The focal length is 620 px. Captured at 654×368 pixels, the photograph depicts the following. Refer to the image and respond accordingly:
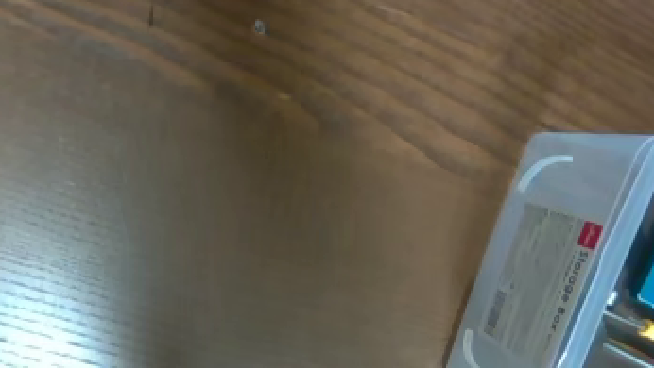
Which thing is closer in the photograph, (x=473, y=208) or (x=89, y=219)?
(x=89, y=219)

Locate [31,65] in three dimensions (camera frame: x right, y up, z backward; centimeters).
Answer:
(-13.8, 5.6, -27.4)

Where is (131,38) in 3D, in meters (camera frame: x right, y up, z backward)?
(-0.094, 0.070, -0.289)

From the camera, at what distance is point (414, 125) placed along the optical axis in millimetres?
353

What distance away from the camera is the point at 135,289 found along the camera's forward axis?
1.013 ft

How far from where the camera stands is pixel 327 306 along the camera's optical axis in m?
0.352

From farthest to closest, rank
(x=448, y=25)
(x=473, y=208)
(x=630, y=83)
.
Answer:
(x=630, y=83), (x=473, y=208), (x=448, y=25)

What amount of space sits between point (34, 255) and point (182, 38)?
13.0 cm

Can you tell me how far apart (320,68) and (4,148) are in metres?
0.162

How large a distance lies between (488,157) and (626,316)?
143 mm

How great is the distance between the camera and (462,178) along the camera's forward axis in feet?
1.215

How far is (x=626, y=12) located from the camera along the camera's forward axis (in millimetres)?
392

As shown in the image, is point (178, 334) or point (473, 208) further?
point (473, 208)

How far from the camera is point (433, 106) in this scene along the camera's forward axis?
0.355m

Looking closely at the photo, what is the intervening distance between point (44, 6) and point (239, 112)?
105mm

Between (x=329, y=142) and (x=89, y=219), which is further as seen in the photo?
(x=329, y=142)

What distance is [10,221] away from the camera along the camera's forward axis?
28.0 centimetres

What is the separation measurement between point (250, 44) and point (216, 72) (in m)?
0.022

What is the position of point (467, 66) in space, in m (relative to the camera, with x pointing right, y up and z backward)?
(0.076, 0.065, -0.359)

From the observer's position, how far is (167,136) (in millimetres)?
303

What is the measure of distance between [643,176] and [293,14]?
17.8 cm

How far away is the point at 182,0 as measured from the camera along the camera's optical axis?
29.5 cm

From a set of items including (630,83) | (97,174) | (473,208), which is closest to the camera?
(97,174)
